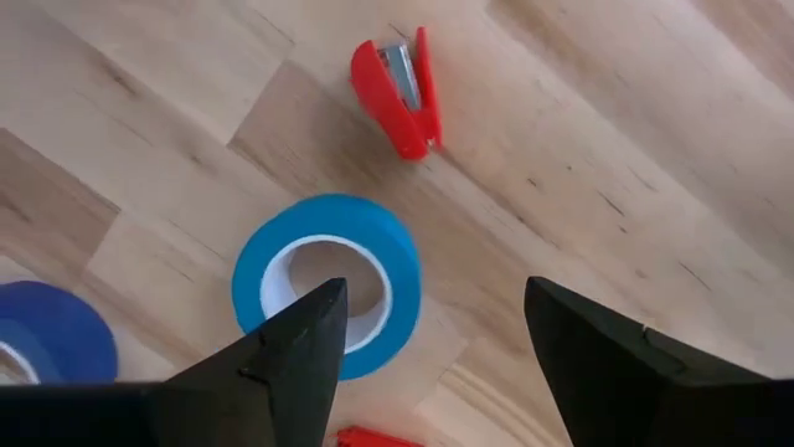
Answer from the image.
If the gripper were to line up with the small red stapler @ (400, 81), would it shift left or right?
Left.
Up or down, and how much, to bring the fingers in line with the small red stapler @ (400, 81) in the wrist camera picture?
Up: 53 mm.
find the forward offset of the small red stapler @ (400, 81) from the fingertips along the approach axis
40 mm.
